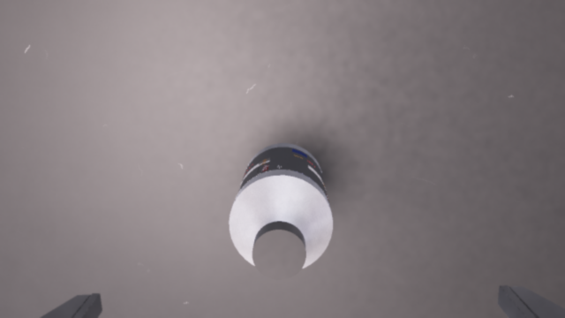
1. How much reach is still needed along the approach axis to get level with the bottle @ (282,212)?
5.5 inches
2. How far left or right should I steer the arm to line up with the point at (227,264)?
2.3 inches left
3. Can you tell which is nearer the fingertips, the point at (538,270) or the point at (282,191)?
the point at (282,191)
4. How far should I advance the hand so its fingertips are level with the point at (227,264)?
10.3 inches
